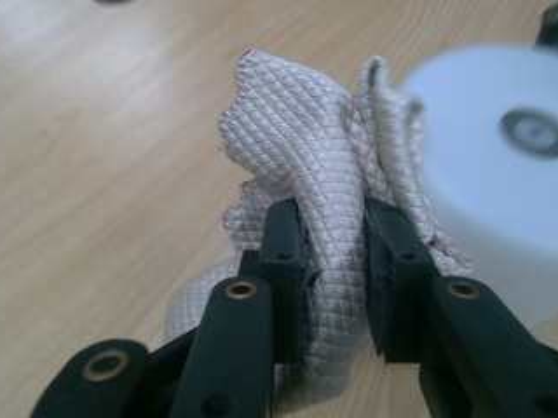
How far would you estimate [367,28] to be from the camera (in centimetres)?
33.7

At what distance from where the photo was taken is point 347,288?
8.7 centimetres

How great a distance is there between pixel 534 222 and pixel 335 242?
50 millimetres

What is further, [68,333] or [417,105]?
[68,333]

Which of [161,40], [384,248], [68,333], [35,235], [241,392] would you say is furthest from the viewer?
[161,40]

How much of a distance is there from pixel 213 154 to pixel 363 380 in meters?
0.166

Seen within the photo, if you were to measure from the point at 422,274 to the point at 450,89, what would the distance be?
2.85 inches

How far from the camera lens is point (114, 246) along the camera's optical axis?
0.725 feet

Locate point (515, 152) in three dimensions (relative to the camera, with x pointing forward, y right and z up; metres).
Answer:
(0.102, 0.065, 0.016)

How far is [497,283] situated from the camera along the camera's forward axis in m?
0.089

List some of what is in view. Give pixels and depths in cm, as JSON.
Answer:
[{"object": "cloth", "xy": [314, 166], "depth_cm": 9.2}, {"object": "white cylinder", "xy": [534, 183], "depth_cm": 9.6}]

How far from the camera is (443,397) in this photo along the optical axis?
6.2 centimetres

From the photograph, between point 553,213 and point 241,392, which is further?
point 553,213

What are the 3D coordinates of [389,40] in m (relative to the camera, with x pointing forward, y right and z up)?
(0.327, 0.097, 0.147)

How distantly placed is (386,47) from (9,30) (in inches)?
13.02

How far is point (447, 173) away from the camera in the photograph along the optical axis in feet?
0.329

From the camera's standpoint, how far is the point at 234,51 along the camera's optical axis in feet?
1.049

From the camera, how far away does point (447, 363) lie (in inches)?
2.50
